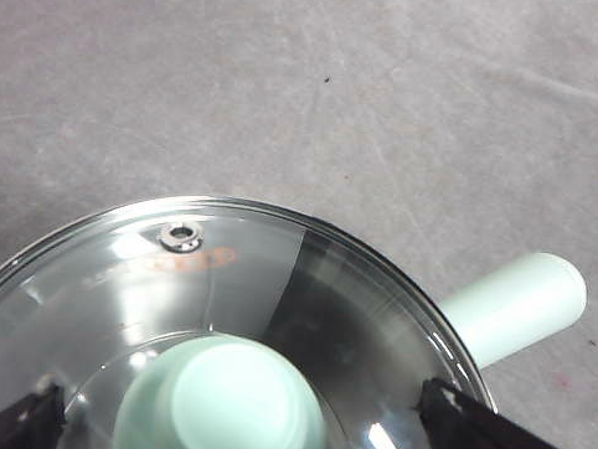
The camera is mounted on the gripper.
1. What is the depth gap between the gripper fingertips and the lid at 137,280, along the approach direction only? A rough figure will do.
Something like 6 cm.
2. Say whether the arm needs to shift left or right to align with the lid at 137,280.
Left.
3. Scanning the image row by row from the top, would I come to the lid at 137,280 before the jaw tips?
Yes.
